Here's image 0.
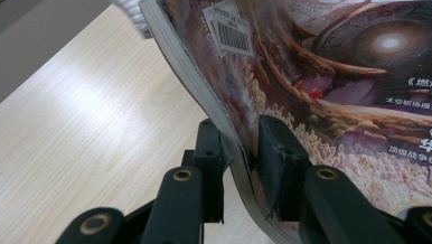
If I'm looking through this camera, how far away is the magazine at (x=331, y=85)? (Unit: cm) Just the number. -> 16.7
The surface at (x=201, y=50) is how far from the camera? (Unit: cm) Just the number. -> 8.3
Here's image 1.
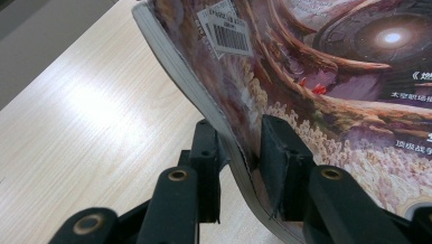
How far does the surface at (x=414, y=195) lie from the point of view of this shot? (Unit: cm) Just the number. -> 9.7
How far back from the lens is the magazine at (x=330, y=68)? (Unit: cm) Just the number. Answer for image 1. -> 17.3
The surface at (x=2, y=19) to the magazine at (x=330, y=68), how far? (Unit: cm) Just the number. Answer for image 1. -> 114.8
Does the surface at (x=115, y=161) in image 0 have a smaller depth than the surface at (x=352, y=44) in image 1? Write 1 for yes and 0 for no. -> 0
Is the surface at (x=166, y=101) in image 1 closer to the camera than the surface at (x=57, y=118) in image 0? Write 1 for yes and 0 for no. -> 1
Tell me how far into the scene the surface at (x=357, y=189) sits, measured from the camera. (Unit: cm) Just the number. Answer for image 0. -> 6.2
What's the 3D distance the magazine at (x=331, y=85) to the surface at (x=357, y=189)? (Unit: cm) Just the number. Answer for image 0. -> 12.2
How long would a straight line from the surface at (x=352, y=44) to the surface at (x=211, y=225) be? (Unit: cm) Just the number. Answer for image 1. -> 16.5
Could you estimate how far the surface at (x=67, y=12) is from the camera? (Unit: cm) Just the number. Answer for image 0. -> 99.6
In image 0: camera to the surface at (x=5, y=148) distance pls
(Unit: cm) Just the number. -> 33.1
